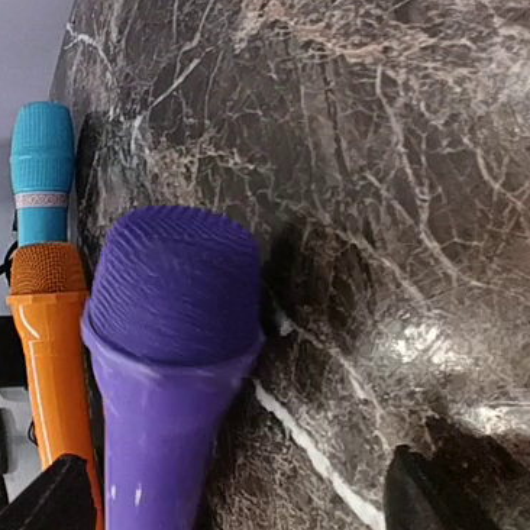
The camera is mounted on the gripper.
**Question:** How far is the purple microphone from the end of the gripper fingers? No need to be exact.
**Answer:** 0.04 meters

